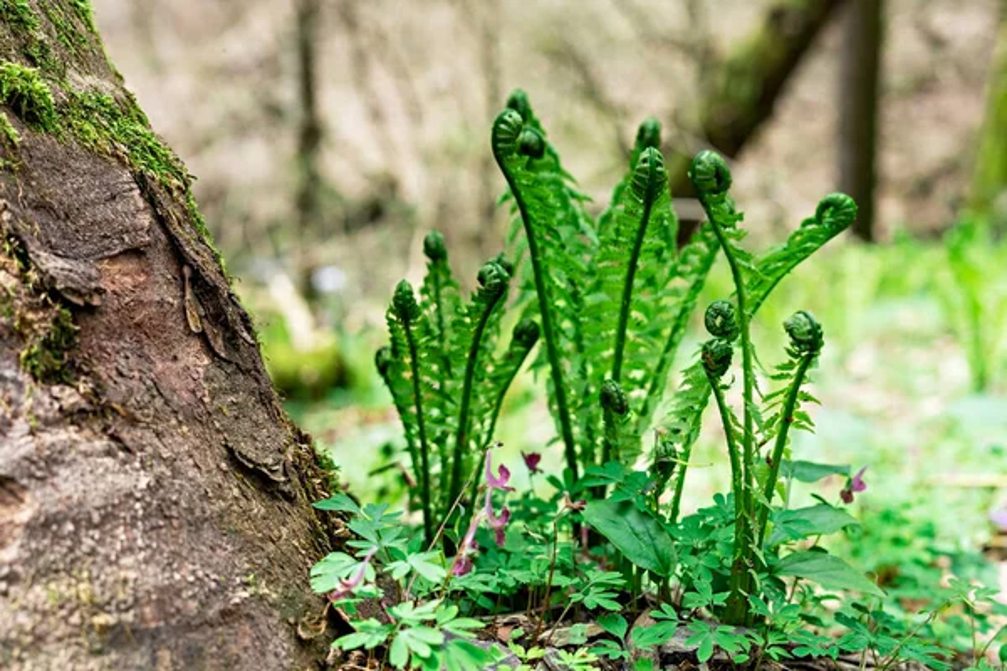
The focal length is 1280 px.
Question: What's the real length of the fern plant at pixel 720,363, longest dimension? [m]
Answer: About 0.281 metres.

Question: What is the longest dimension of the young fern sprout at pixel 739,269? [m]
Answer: About 0.284 metres.

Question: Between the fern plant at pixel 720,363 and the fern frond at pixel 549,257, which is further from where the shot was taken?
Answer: The fern frond.

